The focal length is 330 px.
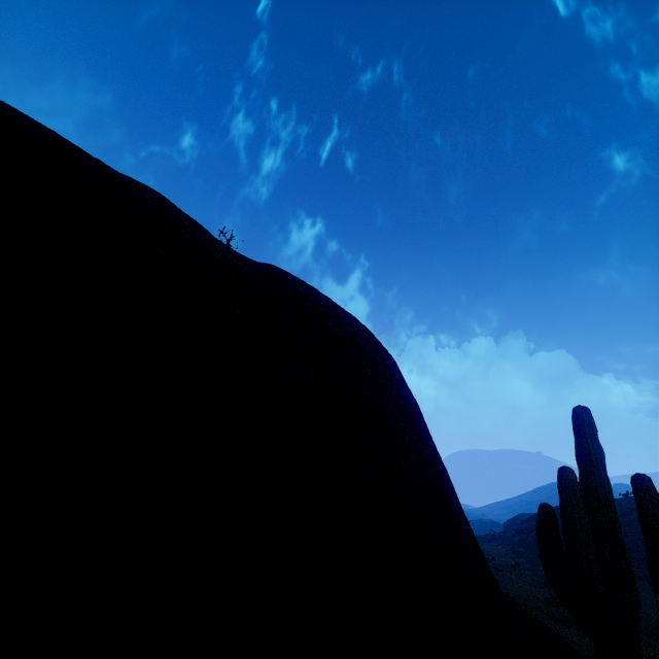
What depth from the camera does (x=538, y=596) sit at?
12.1m

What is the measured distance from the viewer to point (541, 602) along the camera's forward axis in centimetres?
1070

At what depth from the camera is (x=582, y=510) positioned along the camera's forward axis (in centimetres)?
491

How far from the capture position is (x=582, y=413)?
19.5 ft

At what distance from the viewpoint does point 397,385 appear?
4.21 metres

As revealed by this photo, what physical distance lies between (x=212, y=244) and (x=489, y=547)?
37.5m

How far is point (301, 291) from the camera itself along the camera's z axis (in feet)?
17.9

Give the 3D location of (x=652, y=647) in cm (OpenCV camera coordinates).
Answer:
(800, 787, 816)

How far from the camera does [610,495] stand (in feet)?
17.2

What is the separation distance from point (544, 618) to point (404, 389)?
10102 mm

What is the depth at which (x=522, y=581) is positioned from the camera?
15.0m

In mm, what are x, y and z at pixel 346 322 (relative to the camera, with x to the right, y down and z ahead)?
(254, -100, 4930)

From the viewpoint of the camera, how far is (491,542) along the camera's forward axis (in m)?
33.7

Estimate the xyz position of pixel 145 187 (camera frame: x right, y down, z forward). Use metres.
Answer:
(-3.37, -2.60, 6.04)

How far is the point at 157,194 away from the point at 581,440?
349 inches
